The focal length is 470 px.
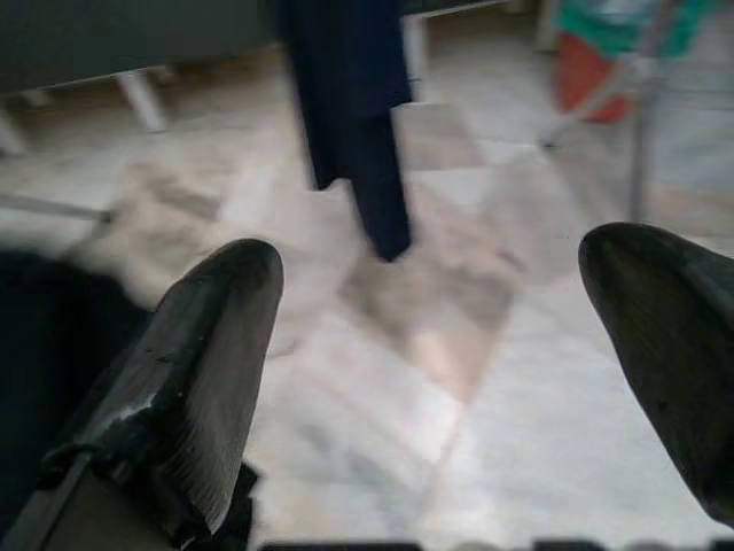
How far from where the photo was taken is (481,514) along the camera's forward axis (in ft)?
2.075

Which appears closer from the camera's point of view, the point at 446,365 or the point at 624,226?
the point at 624,226

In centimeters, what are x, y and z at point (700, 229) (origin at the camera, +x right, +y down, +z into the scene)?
(59.5, -7.3, 83.5)

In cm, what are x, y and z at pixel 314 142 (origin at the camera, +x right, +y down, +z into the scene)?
(-8.7, -20.0, 73.1)

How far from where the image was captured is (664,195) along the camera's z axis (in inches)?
34.86

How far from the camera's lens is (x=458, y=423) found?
0.707m

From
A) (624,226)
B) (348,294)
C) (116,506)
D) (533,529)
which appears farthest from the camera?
(348,294)

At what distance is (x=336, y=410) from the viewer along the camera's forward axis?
737 mm

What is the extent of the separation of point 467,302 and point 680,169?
1.718ft

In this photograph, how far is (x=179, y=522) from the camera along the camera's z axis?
6.7cm

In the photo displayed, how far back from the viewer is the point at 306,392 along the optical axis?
0.760m

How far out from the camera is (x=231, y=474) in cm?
7.3

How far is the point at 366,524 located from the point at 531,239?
1.841ft

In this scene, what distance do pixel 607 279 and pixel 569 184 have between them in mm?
927

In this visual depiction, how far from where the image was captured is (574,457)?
25.98 inches

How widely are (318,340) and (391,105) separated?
464 mm

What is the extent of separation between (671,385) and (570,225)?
34.33 inches

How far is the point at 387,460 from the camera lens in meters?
0.686

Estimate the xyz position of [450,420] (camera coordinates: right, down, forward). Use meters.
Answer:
(0.122, 0.231, 0.710)

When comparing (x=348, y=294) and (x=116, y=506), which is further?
(x=348, y=294)

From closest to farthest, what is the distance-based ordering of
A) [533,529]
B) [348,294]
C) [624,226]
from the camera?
[624,226] < [533,529] < [348,294]

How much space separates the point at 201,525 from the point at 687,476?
0.243 feet

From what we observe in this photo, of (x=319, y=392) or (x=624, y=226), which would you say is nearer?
(x=624, y=226)
